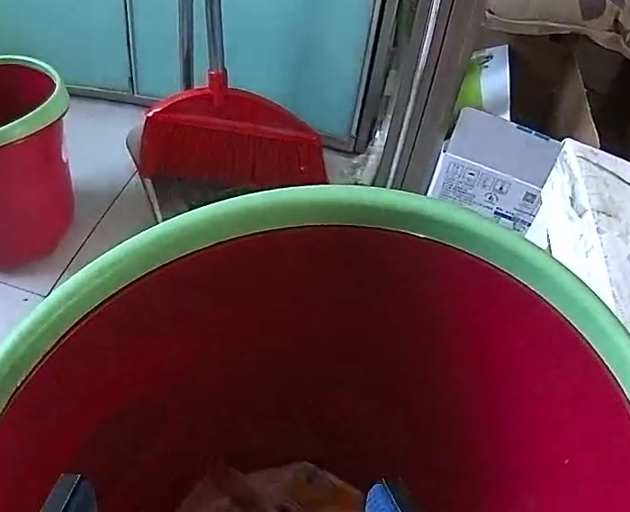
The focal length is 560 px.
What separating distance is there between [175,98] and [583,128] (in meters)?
0.556

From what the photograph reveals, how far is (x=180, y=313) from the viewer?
7.78 inches

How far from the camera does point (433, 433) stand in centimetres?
25.9

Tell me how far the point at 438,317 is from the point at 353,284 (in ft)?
0.122

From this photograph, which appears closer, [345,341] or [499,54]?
[345,341]

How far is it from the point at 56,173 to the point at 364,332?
0.608m

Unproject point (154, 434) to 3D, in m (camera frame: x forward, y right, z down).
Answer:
(0.229, -0.071, 0.079)

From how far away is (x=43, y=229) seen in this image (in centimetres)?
73.0

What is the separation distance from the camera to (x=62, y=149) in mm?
687

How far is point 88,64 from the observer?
966 millimetres

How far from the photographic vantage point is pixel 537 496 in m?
0.213

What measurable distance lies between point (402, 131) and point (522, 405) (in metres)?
0.500

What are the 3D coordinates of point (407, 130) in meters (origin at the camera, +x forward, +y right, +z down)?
(0.662, 0.115, -0.155)

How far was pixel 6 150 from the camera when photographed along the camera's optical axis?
0.576 m

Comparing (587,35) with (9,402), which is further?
(587,35)

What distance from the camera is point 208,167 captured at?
31.93 inches

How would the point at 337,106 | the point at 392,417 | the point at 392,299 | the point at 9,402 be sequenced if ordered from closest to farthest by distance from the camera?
the point at 9,402 → the point at 392,299 → the point at 392,417 → the point at 337,106

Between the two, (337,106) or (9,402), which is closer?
(9,402)

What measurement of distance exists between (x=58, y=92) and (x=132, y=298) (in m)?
0.574

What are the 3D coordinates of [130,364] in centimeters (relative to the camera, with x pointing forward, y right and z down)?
(19.3, -6.8, 4.0)

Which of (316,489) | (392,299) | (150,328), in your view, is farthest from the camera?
(316,489)

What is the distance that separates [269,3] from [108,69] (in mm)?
356

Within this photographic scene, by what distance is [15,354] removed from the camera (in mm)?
143
